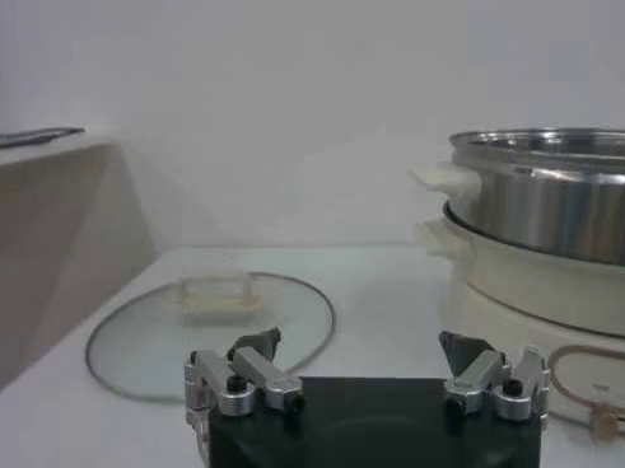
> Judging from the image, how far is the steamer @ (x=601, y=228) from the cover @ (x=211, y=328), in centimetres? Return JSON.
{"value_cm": 41.5}
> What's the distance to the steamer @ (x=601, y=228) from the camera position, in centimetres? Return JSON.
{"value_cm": 26.6}
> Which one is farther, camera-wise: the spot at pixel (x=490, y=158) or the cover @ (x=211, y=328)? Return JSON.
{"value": "cover @ (x=211, y=328)"}
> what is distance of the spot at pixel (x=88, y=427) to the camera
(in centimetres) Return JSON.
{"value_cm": 37.4}
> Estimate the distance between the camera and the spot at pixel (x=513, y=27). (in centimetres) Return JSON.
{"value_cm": 63.6}
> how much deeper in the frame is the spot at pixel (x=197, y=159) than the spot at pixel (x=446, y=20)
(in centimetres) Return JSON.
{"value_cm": 10.2}
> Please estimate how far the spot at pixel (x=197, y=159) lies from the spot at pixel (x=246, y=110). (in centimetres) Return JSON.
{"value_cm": 12.2}
